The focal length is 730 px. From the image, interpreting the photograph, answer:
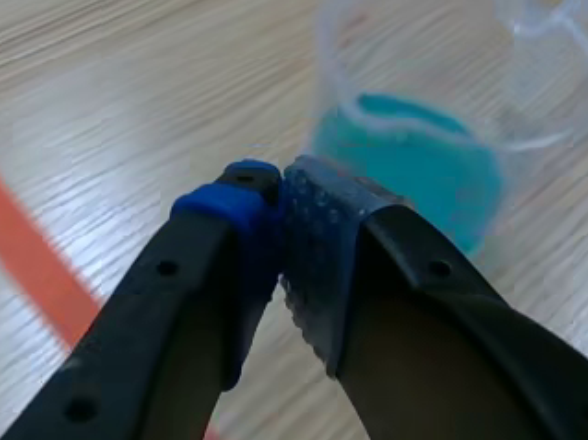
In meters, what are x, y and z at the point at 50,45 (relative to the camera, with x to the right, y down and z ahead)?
(-0.115, -0.083, 0.327)

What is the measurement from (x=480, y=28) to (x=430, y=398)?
22.0 cm

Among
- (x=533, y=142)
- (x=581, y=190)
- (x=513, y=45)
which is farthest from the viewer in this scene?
(x=581, y=190)

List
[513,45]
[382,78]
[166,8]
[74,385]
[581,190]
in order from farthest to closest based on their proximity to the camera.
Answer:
[166,8], [581,190], [382,78], [513,45], [74,385]

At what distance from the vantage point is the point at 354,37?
274 millimetres

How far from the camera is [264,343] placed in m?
0.256

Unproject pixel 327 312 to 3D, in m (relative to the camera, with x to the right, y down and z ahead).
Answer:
(0.005, 0.014, 0.111)

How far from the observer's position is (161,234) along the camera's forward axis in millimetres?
95

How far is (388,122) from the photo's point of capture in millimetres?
220

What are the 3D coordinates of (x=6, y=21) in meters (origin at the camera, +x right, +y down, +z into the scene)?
(-0.139, -0.096, 0.332)

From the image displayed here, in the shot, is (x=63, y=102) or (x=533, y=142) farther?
(x=63, y=102)

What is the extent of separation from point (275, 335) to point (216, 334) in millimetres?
163

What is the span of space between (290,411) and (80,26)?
0.687 feet

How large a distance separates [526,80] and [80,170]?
0.580 feet

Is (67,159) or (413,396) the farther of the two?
(67,159)

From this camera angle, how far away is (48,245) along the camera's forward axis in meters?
0.263

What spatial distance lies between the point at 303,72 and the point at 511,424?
29.0 cm

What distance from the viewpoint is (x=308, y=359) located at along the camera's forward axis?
25.6 cm

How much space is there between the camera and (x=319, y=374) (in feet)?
0.831

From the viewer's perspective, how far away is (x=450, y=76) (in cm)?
30.0

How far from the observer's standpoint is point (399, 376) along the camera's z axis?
0.304 feet

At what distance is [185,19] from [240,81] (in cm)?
5.1

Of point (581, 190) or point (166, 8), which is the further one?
point (166, 8)
